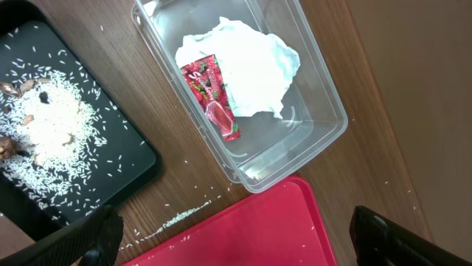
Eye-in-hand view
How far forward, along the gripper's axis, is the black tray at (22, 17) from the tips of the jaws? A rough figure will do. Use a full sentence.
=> Along where the gripper points, the separation between its tips and the black tray at (22, 17) is 11 inches.
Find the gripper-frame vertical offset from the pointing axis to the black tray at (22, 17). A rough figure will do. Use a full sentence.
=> The up/down offset of the black tray at (22, 17) from the tool axis, in the gripper's own frame, is 3 inches up.
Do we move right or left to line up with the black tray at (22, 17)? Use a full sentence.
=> Measured against the claw, the black tray at (22, 17) lies left.
